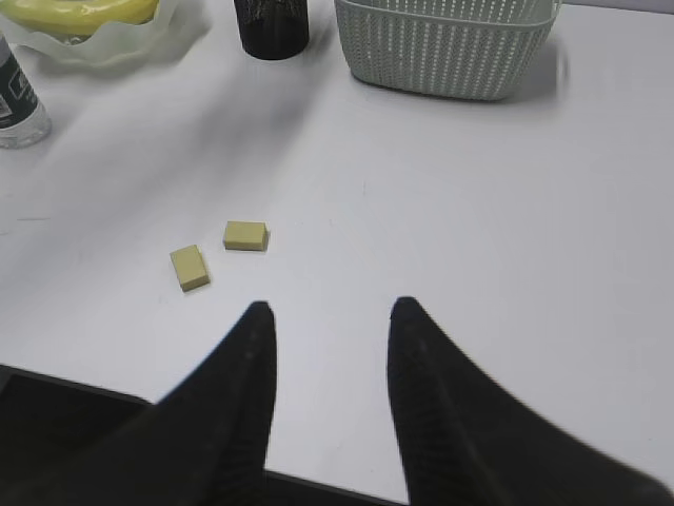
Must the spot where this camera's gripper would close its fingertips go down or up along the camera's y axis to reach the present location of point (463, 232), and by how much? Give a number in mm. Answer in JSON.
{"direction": "up", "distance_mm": 26}

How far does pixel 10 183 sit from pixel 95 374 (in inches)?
8.42

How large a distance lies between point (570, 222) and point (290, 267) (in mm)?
223

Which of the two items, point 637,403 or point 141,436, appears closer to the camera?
point 141,436

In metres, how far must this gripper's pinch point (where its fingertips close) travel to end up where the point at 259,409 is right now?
0.03

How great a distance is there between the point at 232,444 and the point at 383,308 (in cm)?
30.2

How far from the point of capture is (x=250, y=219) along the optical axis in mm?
422

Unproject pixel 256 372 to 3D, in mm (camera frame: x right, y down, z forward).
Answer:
(-15, 25, 93)

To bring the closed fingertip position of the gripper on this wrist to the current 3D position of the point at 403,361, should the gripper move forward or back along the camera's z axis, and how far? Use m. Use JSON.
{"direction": "back", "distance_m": 0.018}

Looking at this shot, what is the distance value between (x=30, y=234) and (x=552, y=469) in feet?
1.48

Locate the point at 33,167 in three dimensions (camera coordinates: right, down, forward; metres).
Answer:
(-0.273, -0.059, 0.465)

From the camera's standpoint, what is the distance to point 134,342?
0.36 m

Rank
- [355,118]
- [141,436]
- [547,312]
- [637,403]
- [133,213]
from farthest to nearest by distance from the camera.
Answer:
[355,118] > [133,213] > [547,312] > [637,403] > [141,436]

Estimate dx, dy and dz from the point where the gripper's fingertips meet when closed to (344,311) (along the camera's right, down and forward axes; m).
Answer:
(0.005, 0.030, 0.247)

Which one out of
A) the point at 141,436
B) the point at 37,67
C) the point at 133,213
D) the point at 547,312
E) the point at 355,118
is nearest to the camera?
the point at 141,436

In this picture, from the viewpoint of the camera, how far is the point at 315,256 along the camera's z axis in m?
0.40

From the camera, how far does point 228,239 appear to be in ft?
1.31

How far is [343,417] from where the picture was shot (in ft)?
1.06

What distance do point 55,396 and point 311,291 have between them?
7.11 inches

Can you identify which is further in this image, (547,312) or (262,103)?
(262,103)

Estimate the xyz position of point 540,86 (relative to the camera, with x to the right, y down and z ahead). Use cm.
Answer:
(19.9, -14.5, 51.3)

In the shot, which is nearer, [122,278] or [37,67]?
[122,278]

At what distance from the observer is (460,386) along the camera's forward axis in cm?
8.3

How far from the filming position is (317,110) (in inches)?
19.78

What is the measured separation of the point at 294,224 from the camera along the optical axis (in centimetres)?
41.8

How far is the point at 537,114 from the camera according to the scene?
48.9cm

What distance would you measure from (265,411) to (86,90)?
521 mm
